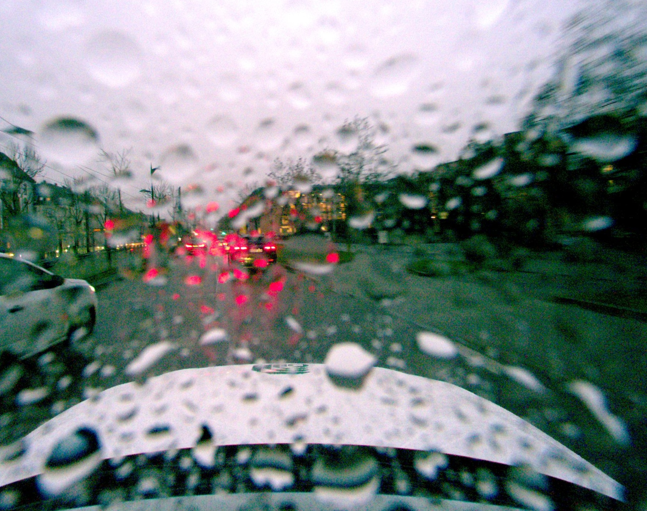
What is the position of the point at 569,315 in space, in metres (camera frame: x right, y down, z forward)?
(3.92, 0.92, 6.35)

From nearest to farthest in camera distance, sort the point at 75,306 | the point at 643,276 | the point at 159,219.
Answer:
the point at 75,306
the point at 643,276
the point at 159,219

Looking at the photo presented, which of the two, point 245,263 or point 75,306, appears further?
point 245,263

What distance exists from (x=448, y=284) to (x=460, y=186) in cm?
1593

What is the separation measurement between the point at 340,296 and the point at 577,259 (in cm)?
920

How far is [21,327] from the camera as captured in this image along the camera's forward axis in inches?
136

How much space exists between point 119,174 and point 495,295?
16.8 m

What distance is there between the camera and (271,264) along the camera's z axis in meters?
13.5

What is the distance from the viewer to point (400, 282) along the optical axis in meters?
10.5

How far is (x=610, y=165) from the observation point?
709 inches

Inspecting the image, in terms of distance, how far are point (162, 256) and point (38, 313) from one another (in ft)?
71.3

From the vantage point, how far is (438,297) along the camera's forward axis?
323 inches

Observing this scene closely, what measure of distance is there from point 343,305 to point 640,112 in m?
7.29

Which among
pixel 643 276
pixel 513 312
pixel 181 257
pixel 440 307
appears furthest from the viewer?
pixel 181 257

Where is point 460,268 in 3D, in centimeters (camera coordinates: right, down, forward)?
(440, 38, 1234)

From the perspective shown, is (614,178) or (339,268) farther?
(614,178)

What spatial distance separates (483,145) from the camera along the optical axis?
21340mm

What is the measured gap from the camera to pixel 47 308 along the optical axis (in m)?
3.86

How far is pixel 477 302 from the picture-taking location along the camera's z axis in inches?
299

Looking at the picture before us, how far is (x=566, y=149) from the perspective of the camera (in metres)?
18.0

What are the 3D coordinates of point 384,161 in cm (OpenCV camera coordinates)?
(321, -511, 1947)

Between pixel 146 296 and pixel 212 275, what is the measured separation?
4.39 m

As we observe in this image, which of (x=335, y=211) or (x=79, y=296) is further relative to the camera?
(x=335, y=211)
